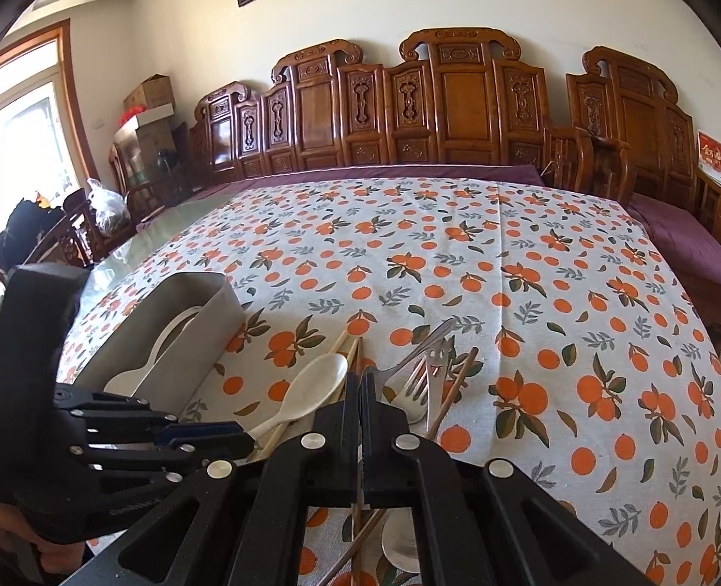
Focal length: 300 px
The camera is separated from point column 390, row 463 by 7.2 cm.
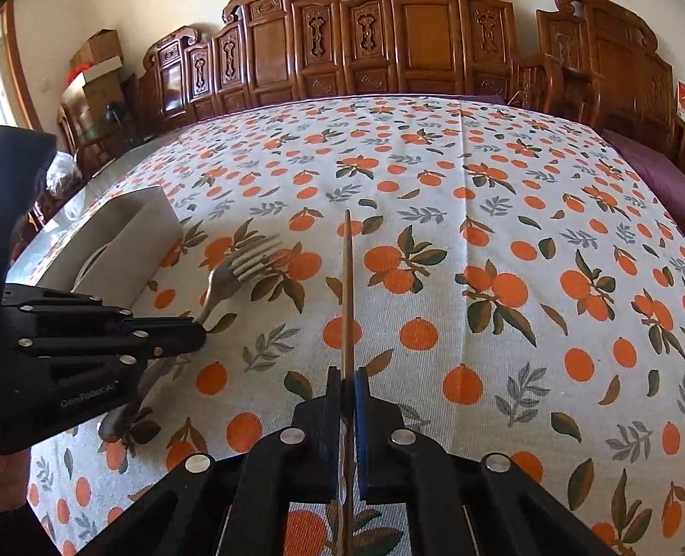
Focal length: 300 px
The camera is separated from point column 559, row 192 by 24.1 cm.
